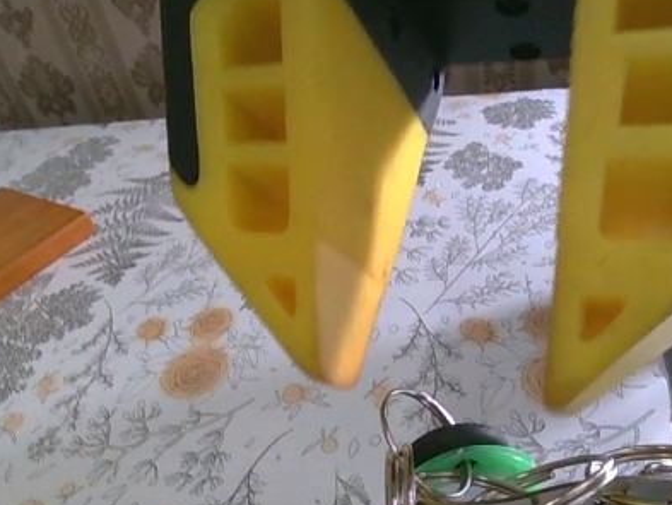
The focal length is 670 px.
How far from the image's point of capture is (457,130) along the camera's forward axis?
562 mm

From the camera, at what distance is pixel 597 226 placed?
0.256 feet

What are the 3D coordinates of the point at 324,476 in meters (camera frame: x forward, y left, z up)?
(0.307, 0.006, -0.105)

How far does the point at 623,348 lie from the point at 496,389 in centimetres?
26.1

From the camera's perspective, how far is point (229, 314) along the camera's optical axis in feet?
1.38

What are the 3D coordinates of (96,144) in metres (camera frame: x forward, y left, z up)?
(0.673, 0.231, 0.103)

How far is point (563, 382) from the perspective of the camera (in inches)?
3.17

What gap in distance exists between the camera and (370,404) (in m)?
0.34

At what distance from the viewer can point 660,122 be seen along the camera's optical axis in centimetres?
8.1

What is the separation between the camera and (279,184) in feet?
0.33

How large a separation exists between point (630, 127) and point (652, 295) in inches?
0.78

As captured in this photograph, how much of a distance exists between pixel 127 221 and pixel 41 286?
3.30 inches

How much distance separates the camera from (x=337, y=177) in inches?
4.00

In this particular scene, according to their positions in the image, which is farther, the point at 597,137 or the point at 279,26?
the point at 279,26

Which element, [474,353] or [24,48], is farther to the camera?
[24,48]

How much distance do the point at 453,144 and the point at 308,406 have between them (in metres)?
0.28

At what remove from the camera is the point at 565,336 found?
0.08 meters

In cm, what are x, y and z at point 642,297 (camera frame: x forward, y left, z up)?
(7.6, -3.6, -0.5)

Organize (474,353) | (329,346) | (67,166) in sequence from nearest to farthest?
(329,346), (474,353), (67,166)

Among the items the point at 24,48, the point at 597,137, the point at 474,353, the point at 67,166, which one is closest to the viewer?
the point at 597,137

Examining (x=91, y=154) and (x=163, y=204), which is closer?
(x=163, y=204)

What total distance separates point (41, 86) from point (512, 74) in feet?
1.68

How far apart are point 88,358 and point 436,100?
0.33m
